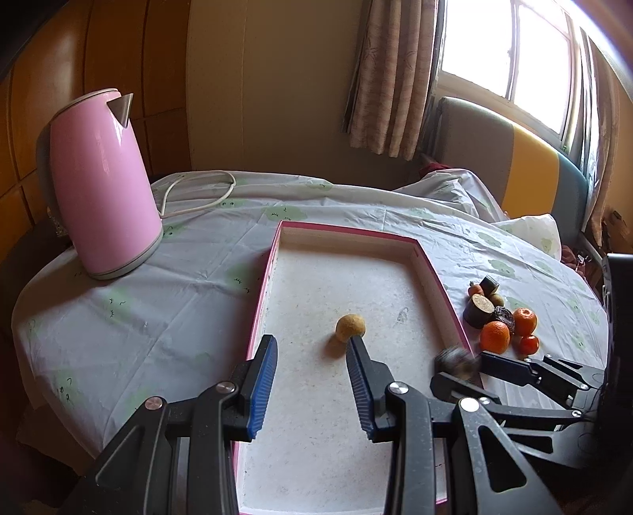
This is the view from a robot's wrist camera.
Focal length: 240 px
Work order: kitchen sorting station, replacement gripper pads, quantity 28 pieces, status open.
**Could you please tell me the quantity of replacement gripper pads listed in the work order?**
28 pieces

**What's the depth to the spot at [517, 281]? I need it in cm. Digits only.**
31.8

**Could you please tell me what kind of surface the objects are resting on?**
A table covered with a pale patterned cloth

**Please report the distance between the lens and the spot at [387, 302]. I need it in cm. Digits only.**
25.5

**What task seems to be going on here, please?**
A robot gripper appears to be reaching towards a small round item in a shallow tray, perhaps to pick it up.

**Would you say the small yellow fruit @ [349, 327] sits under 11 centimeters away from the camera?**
No

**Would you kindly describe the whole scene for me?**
A robot with dark grippers is working over a cloth-covered table, where a shallow white tray with a pinkish-red rim holds a small round tan-yellow item. A pink electric kettle stands to the left, and a group of small orange, red and dark produce-like items lies to the right. Behind the table are wood panelling, a curtained window and a seat back in grey, yellow and blue.

